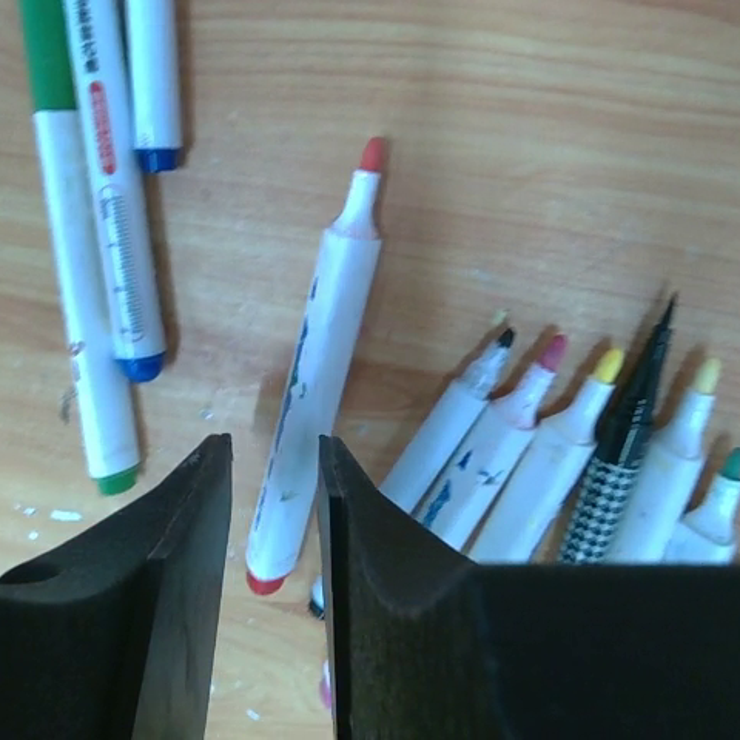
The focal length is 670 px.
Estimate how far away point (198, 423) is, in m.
0.169
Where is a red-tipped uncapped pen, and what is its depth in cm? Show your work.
Position in the image: (316, 372)
Endpoints: (264, 594), (377, 138)
Size in pixels = sqrt((377 - 264)^2 + (594 - 138)^2) = 470 px
Real size: about 11.5 cm
Distance from the camera = focal length * real size / size in pixels = 670 * 11.5 / 470 = 16.4 cm
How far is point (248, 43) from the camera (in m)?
0.141
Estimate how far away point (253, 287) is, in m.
0.156
